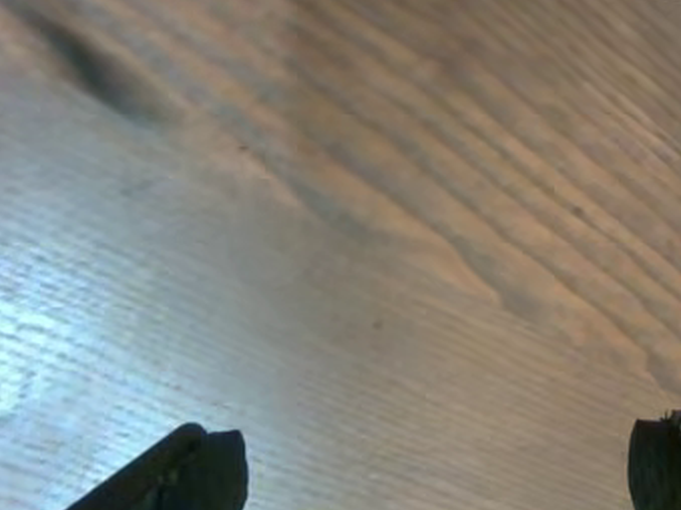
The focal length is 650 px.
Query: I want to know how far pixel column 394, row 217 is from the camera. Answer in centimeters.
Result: Roughly 24.2 centimeters.
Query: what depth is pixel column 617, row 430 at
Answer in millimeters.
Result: Pixel column 617, row 430 sits about 284 millimeters away.
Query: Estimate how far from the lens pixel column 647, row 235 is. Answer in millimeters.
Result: Estimated at 264 millimeters.
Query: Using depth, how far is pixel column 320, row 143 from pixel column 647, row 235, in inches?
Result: It comes to 5.7 inches.
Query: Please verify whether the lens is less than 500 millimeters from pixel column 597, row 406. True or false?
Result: true
